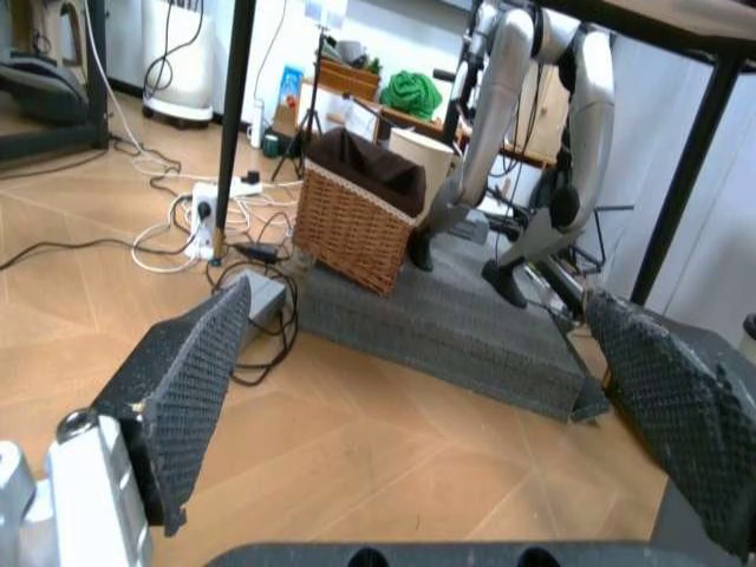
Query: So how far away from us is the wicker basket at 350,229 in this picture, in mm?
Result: ~1007 millimeters
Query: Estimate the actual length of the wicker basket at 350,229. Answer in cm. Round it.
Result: ~29 centimeters
